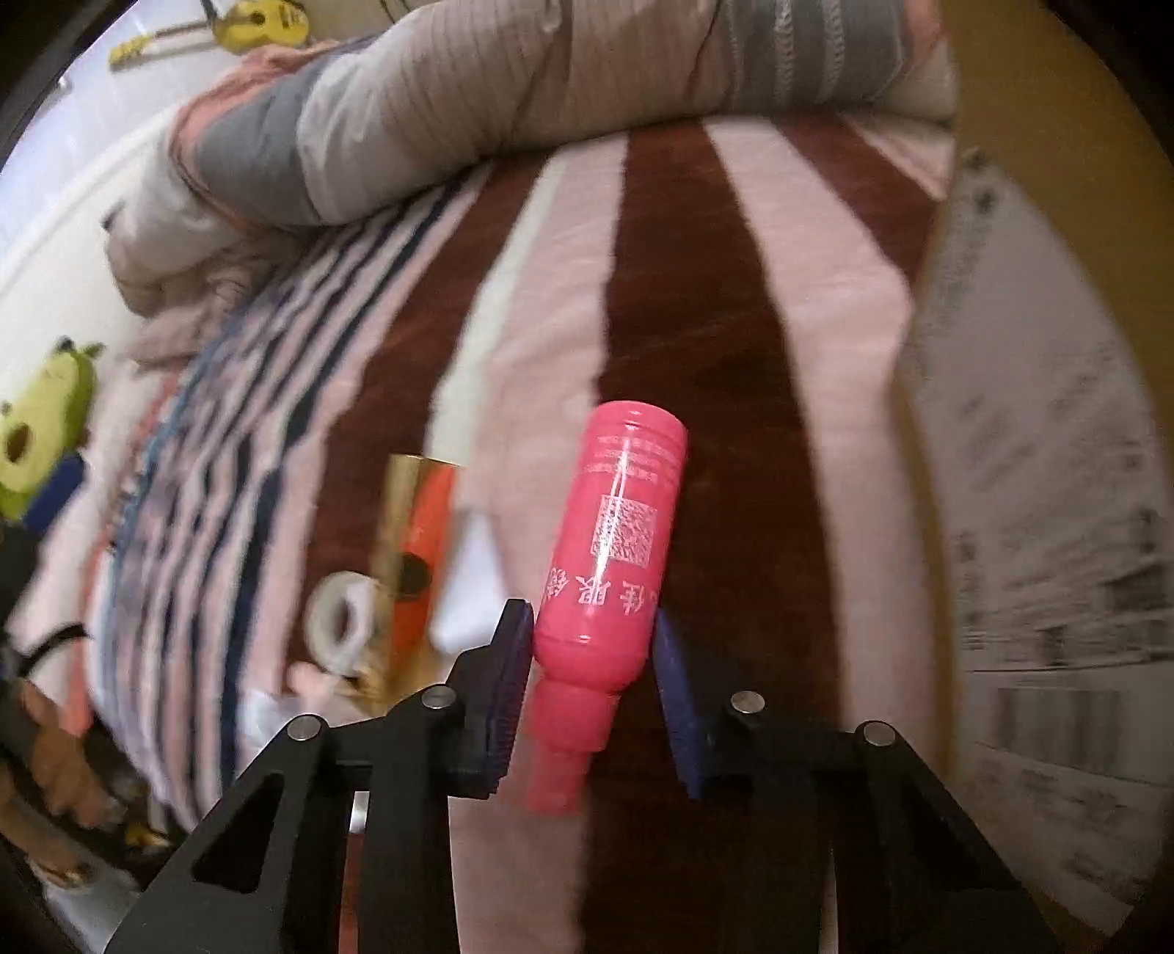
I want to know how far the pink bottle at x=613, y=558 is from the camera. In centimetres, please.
11.2 cm
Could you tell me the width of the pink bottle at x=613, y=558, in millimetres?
30 mm
